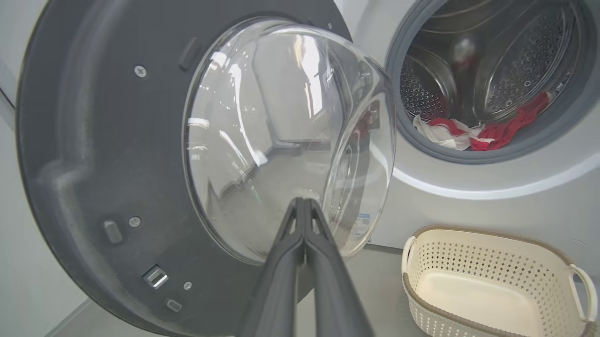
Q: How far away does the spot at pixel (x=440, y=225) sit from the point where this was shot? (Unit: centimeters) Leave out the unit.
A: 53.1
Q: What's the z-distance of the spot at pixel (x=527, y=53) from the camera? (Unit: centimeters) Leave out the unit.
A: 53.7
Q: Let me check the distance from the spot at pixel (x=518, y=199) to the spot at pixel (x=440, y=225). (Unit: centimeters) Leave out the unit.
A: 15.5
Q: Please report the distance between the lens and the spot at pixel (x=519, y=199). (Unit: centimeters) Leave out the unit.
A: 43.2
